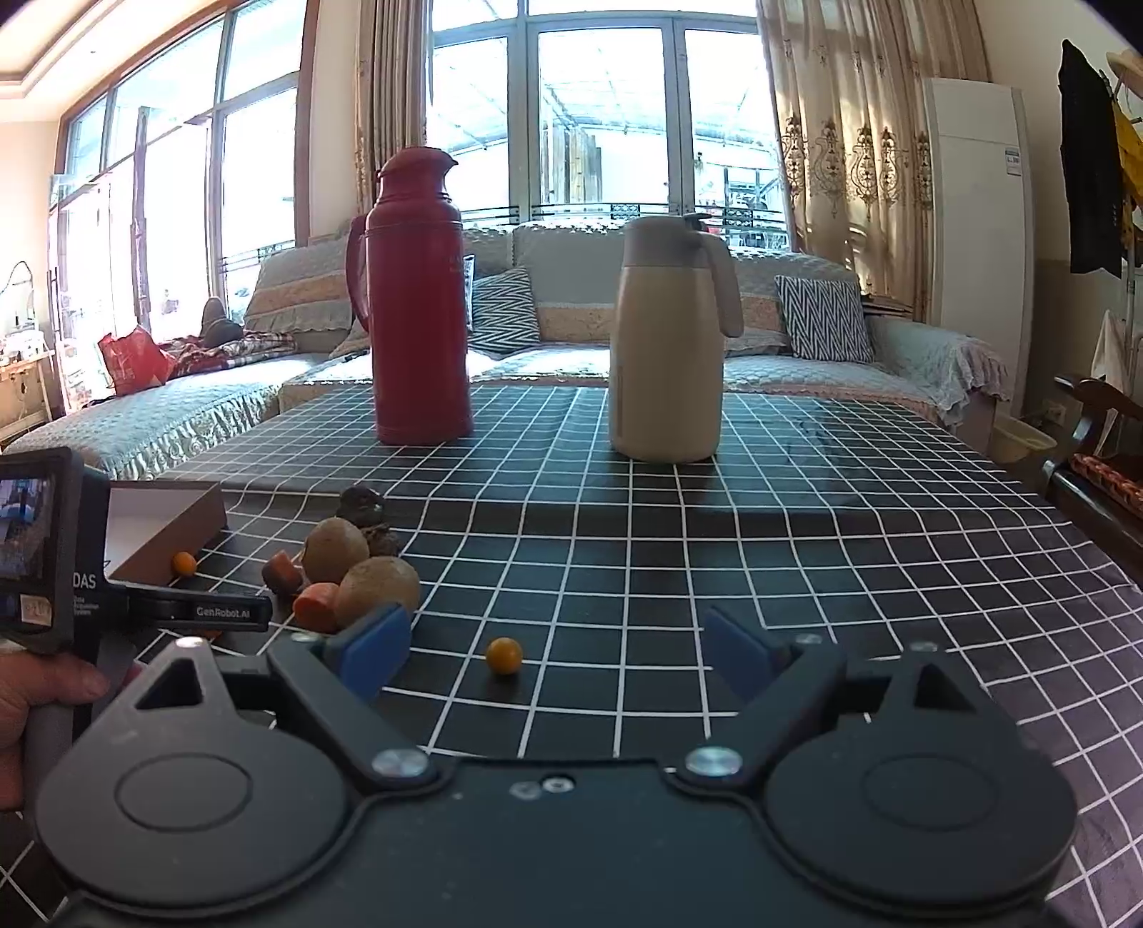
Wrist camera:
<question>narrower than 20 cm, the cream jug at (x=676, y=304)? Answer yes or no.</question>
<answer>Yes</answer>
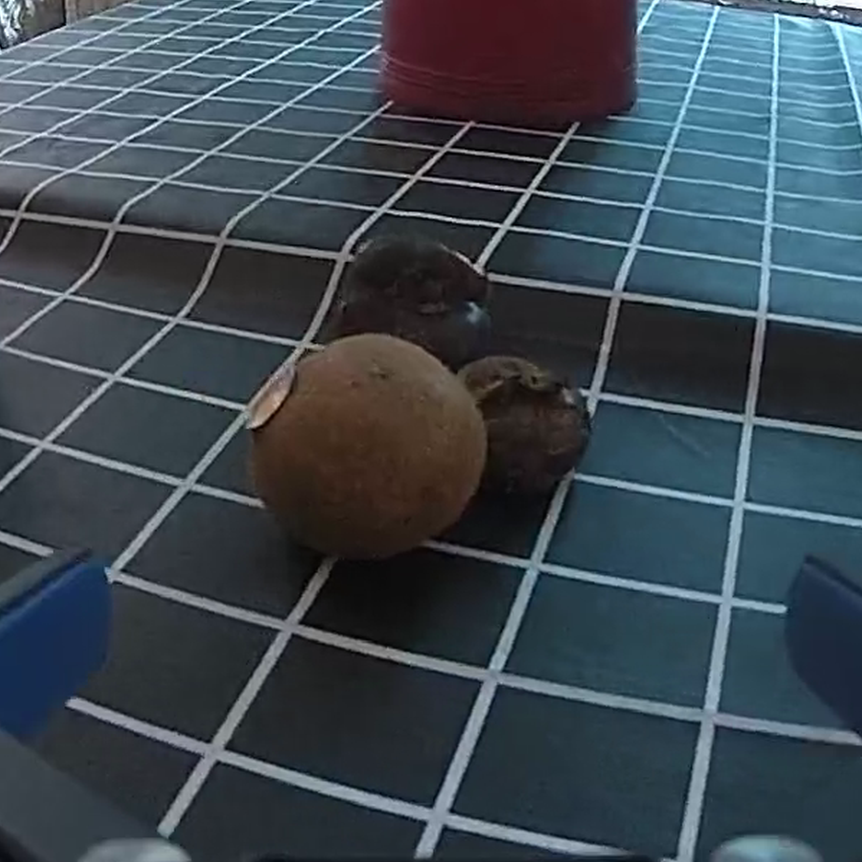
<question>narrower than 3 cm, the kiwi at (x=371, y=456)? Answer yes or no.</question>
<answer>No</answer>
